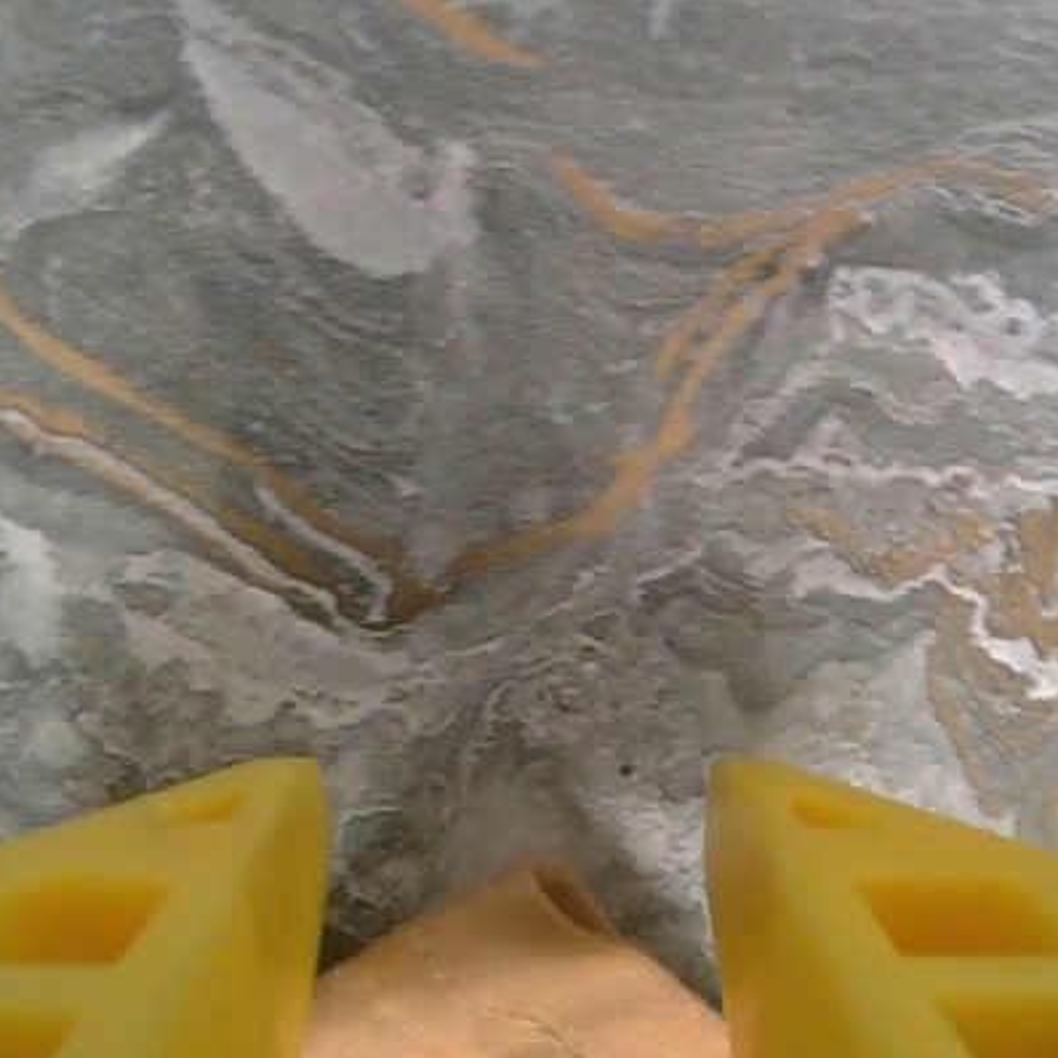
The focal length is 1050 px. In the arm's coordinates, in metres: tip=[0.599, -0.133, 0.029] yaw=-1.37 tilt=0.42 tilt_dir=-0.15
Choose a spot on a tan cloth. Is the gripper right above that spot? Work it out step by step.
Tan cloth: pixel (521, 971)
Going straight down, the gripper lands at: (511, 808)
Gap right in the image ~ 0.000 m
Gap up in the image ~ -0.013 m
Image right, in the arm's axes = (cos(yaw), sin(yaw)) = (cos(-1.37), sin(-1.37)) = (0.199, -0.980)
Image up, in the arm's axes = (-sin(yaw), cos(yaw)) = (0.980, 0.199)
Move = gap right * image right + gap up * image up = 0.000 * (0.199, -0.980) + (-0.013) * (0.980, 0.199) = (-0.013, -0.003) m
New position = tip + move = (0.599, -0.133) + (-0.013, -0.003) = (0.586, -0.136) m
Distance to move = sqrt((-0.013)**2 + (-0.003)**2) = 0.013 m
Lined up (within 0.02 m)? 0.013 < 0.02, so yes
